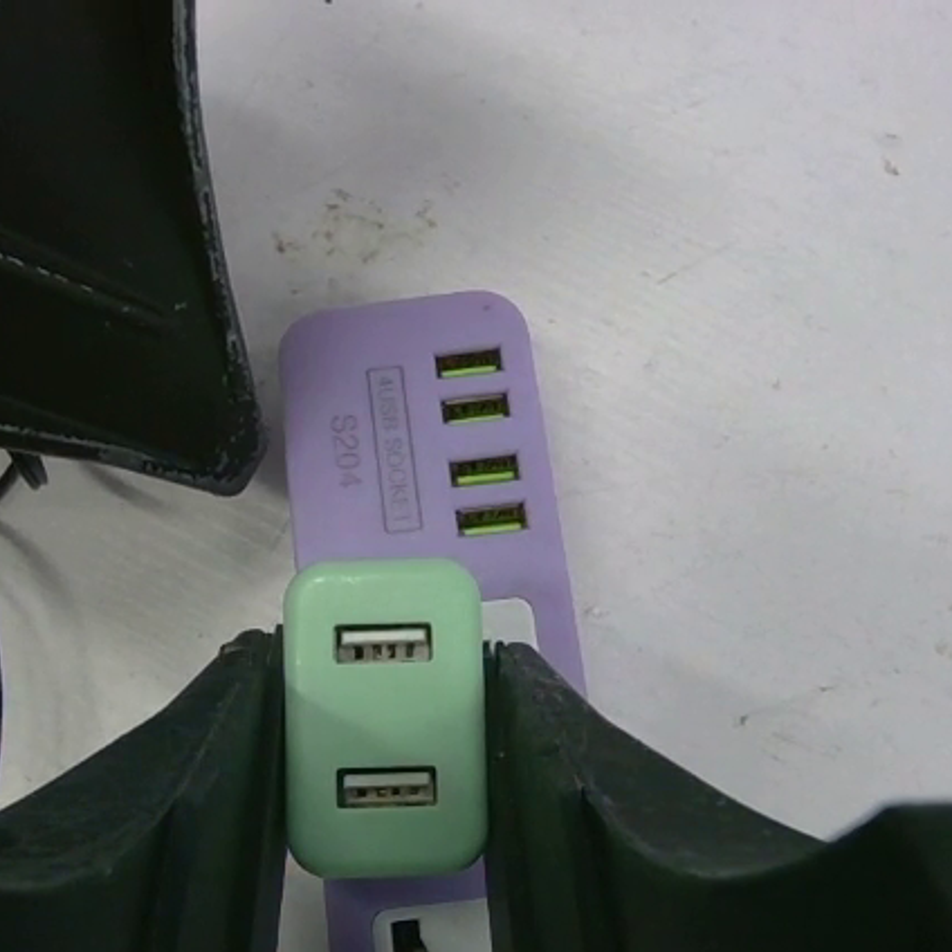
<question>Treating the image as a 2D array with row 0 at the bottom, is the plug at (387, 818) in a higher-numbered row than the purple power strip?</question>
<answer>no</answer>
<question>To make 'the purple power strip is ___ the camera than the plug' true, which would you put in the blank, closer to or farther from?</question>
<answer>farther from</answer>
